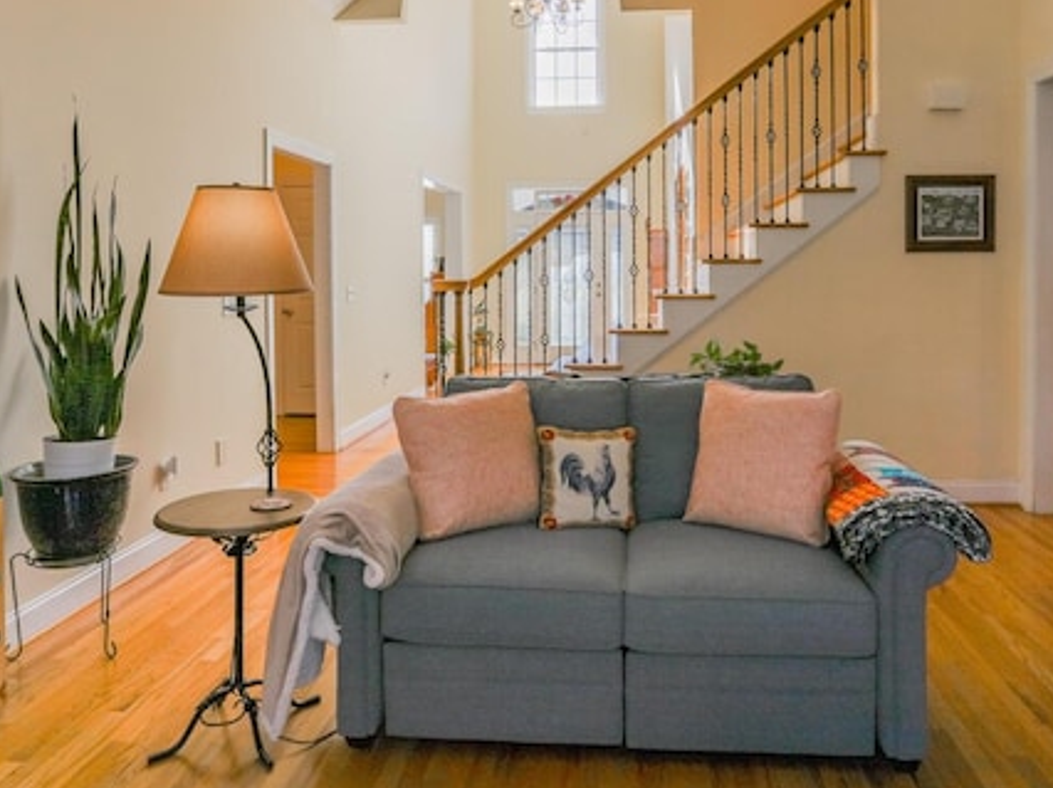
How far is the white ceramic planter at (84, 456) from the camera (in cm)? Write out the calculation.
Endpoints: (42, 457), (116, 458)
True size ≈ 23.5 cm
Size in the image = √((116 - 42)² + (458 - 457)²) = 74 px
Focal length ≈ 910 px
Depth = focal length × true size / size in the image = 910 × 23.5 / 74 = 289.0 cm
